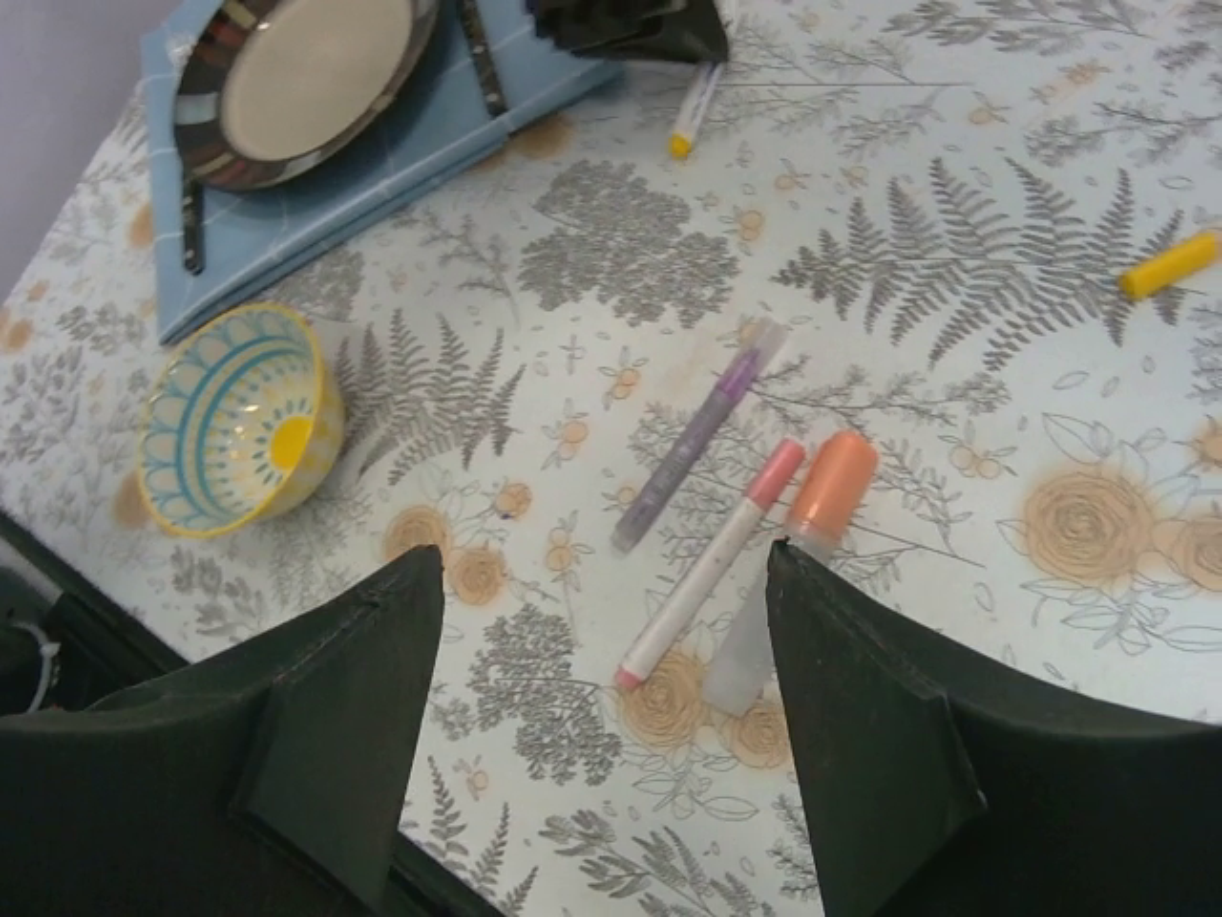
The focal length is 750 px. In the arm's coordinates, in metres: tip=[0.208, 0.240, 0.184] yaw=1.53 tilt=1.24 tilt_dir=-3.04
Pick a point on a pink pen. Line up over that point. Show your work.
Pink pen: at (680, 606)
Where the gripper would land: (770, 650)
Offset right in the image ~ -0.034 m
Offset up in the image ~ 0.019 m
Image right, in the arm's axes = (cos(yaw), sin(yaw)) = (cos(1.53), sin(1.53)) = (0.041, 0.999)
Image up, in the arm's axes = (-sin(yaw), cos(yaw)) = (-0.999, 0.041)
Move = offset right * image right + offset up * image up = -0.034 * (0.041, 0.999) + 0.019 * (-0.999, 0.041) = (-0.020, -0.033) m
New position = tip + move = (0.208, 0.240) + (-0.020, -0.033) = (0.188, 0.207) m
Length of the move = sqrt((-0.020)**2 + (-0.033)**2) = 0.039 m
Already lined up (within 0.02 m)? 0.039 >= 0.02, so no
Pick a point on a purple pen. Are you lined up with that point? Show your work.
Purple pen: at (766, 339)
Where the gripper would land: (770, 650)
Offset right in the image ~ 0.007 m
Offset up in the image ~ 0.136 m
Image right, in the arm's axes = (cos(yaw), sin(yaw)) = (cos(1.53), sin(1.53)) = (0.041, 0.999)
Image up, in the arm's axes = (-sin(yaw), cos(yaw)) = (-0.999, 0.041)
Move = offset right * image right + offset up * image up = 0.007 * (0.041, 0.999) + 0.136 * (-0.999, 0.041) = (-0.136, 0.013) m
New position = tip + move = (0.208, 0.240) + (-0.136, 0.013) = (0.072, 0.253) m
Length of the move = sqrt((-0.136)**2 + 0.013**2) = 0.137 m
Lined up (within 0.02 m)? 0.137 >= 0.02, so no
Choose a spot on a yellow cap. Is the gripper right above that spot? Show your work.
Yellow cap: at (1190, 256)
Where the gripper would land: (770, 650)
Offset right in the image ~ 0.168 m
Offset up in the image ~ 0.136 m
Image right, in the arm's axes = (cos(yaw), sin(yaw)) = (cos(1.53), sin(1.53)) = (0.041, 0.999)
Image up, in the arm's axes = (-sin(yaw), cos(yaw)) = (-0.999, 0.041)
Move = offset right * image right + offset up * image up = 0.168 * (0.041, 0.999) + 0.136 * (-0.999, 0.041) = (-0.129, 0.173) m
New position = tip + move = (0.208, 0.240) + (-0.129, 0.173) = (0.079, 0.413) m
Length of the move = sqrt((-0.129)**2 + 0.173**2) = 0.216 m
Lined up (within 0.02 m)? 0.216 >= 0.02, so no
